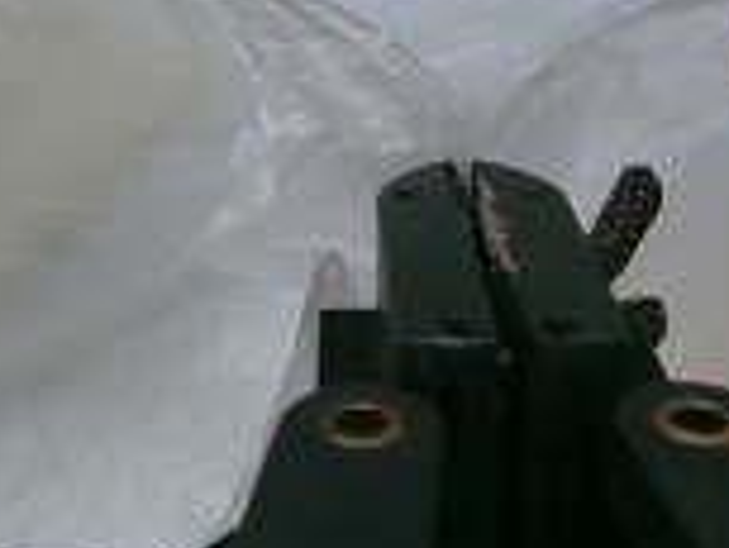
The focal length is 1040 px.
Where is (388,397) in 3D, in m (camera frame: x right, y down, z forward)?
(0.002, 0.008, 0.072)

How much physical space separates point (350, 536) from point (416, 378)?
1.9cm

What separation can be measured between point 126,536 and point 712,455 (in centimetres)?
18.8

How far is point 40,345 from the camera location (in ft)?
0.86

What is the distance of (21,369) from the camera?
262mm

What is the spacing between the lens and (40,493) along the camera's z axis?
243 millimetres

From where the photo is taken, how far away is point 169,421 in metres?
0.25

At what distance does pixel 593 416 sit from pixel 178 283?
0.652ft

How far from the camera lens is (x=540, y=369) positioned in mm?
76

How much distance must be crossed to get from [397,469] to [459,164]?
2.56 inches

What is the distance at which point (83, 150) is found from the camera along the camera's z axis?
0.765ft

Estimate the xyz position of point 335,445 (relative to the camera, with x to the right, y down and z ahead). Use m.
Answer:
(-0.002, 0.011, 0.068)

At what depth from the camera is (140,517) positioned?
0.773ft

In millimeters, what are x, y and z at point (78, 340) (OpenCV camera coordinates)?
(-72, 16, 263)

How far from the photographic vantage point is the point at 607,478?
0.07 meters

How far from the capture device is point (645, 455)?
0.07 metres
